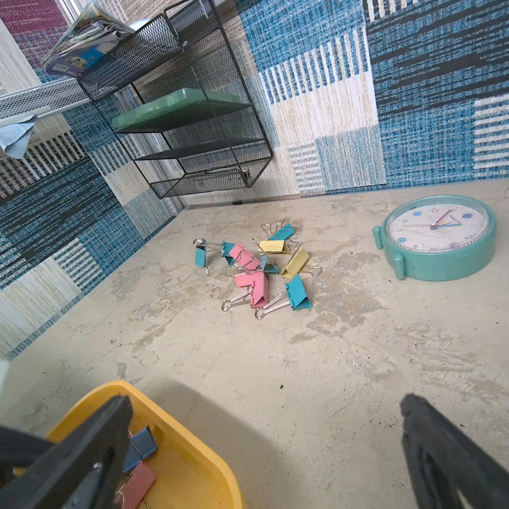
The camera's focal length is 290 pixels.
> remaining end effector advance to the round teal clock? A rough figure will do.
Along where the gripper points, the separation between its tips and the round teal clock is 0.28 metres.
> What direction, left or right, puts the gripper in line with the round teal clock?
With respect to the fingers, the round teal clock is located on the right.
